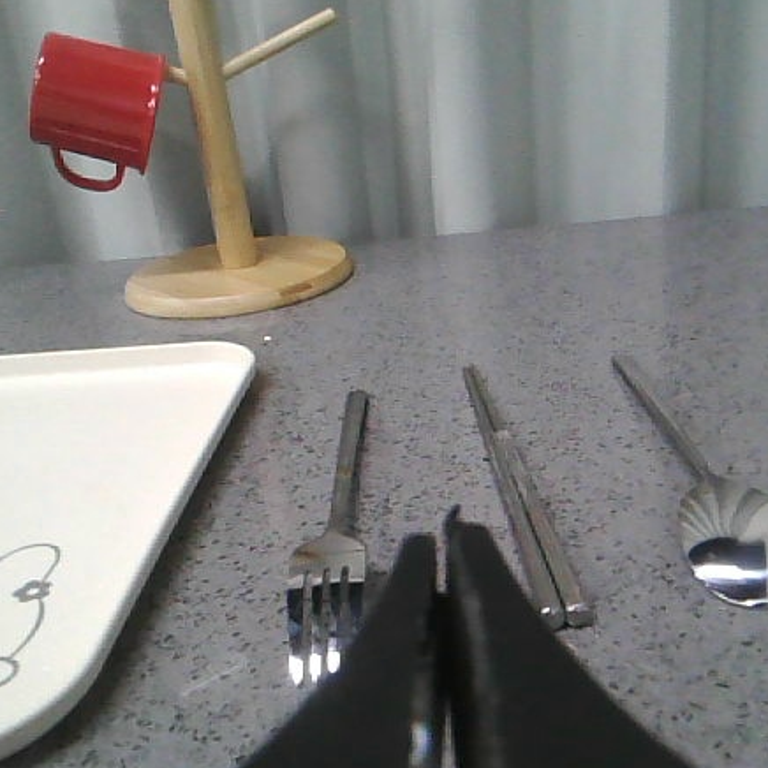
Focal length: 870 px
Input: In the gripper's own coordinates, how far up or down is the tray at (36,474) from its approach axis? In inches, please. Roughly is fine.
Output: For the arm to point straight at the tray at (36,474), its up/down shift in the gripper's frame is 4 in down.
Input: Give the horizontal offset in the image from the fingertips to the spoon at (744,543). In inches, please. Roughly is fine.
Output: 4 in right to line up with the spoon at (744,543).
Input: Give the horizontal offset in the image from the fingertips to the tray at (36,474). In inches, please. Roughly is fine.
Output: 7 in left to line up with the tray at (36,474).
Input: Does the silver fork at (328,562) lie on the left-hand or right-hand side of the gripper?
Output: It's left for the silver fork at (328,562).
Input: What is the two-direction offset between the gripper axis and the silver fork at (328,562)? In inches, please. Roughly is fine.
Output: In the gripper's frame, pointing the fingers straight at the silver fork at (328,562) calls for a shift of 1 in left and 3 in down.
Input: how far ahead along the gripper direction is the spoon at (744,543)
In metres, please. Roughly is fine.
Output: Roughly 0.13 m.
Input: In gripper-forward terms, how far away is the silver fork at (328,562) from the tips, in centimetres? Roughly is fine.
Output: 13 cm forward.
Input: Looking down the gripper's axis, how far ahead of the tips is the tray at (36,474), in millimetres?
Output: About 218 mm.
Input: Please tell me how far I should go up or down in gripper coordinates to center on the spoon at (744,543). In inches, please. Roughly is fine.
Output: In the gripper's frame, the vertical correction needed to align with the spoon at (744,543) is 3 in down.
